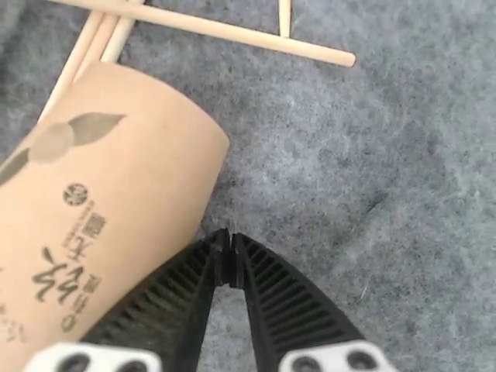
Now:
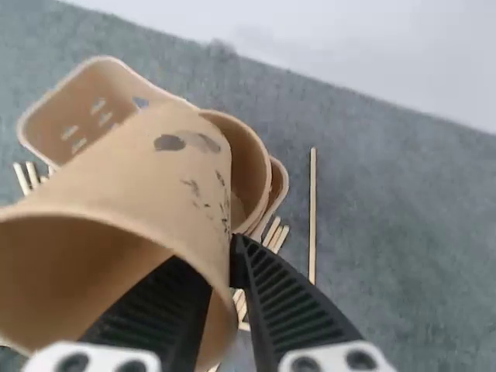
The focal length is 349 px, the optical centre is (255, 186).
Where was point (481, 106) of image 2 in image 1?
out of view
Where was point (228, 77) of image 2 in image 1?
out of view
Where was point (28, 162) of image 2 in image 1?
out of view
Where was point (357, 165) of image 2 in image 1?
out of view
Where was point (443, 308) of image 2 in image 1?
out of view
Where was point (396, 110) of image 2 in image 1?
out of view
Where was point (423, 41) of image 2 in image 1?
out of view
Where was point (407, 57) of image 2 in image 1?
out of view
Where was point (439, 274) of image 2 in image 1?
out of view
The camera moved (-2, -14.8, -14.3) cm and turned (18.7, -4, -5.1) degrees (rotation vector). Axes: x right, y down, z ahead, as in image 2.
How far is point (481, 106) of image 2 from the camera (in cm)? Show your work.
Same point in image 1: out of view, so can't triangulate
Depth ~ 39.8 cm
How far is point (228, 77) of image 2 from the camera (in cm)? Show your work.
Same point in image 1: out of view, so can't triangulate
Depth ~ 41.2 cm
